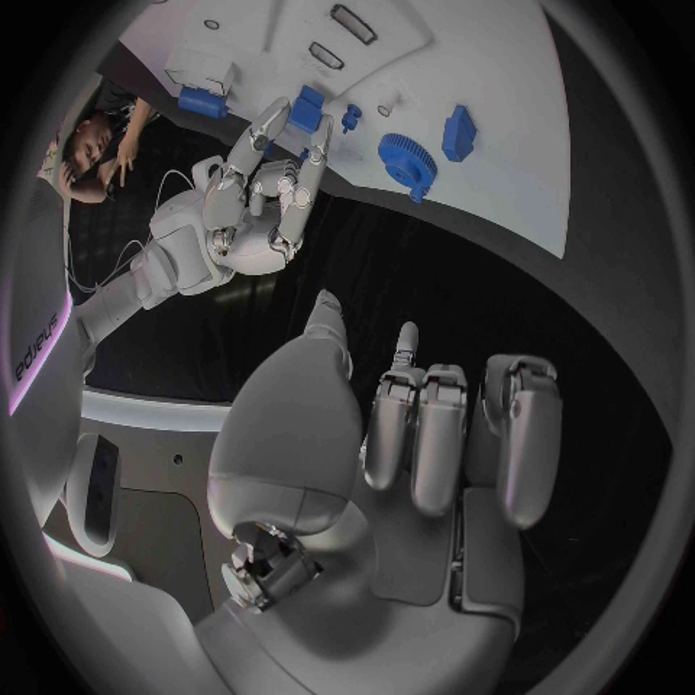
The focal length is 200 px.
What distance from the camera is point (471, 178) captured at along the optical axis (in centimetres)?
12.6

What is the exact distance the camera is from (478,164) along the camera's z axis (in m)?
0.104

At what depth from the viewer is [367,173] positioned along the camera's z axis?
25.9 centimetres

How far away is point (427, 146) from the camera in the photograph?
12.7 centimetres

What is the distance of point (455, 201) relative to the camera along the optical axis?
7.09 inches

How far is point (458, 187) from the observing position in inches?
5.99

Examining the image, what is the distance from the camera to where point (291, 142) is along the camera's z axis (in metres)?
0.225

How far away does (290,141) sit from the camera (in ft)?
0.728

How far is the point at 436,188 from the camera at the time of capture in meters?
0.183
